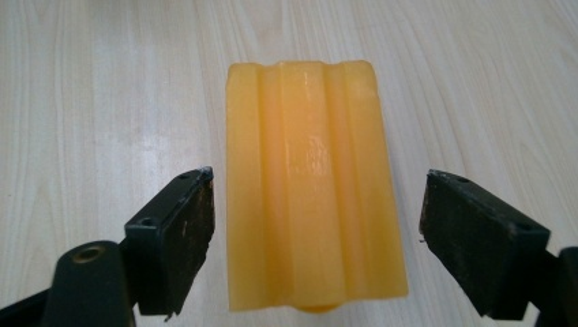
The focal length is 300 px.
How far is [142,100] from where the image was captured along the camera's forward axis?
225 mm

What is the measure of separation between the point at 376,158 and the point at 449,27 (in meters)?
0.20

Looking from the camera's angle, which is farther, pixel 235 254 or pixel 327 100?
pixel 327 100

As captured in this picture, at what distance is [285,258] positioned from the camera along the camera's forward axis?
4.58 inches

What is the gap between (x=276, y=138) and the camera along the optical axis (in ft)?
0.42

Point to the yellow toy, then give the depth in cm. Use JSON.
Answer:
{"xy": [310, 184], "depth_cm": 12.4}

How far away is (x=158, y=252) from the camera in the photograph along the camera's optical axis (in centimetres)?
6.5

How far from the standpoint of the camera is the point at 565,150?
0.751 ft

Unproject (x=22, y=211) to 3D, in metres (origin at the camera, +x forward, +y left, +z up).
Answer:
(0.200, 0.181, -0.033)

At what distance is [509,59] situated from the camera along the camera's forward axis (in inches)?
9.79

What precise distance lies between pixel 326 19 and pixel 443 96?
0.379ft

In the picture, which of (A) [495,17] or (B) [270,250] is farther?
(A) [495,17]

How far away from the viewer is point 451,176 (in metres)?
0.09

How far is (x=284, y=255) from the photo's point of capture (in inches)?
4.59

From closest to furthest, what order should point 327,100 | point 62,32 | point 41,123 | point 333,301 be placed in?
point 333,301 → point 327,100 → point 41,123 → point 62,32

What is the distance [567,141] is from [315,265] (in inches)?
9.64

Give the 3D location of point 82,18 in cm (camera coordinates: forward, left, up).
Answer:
(24.3, 17.0, 12.0)

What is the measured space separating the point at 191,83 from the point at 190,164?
65mm
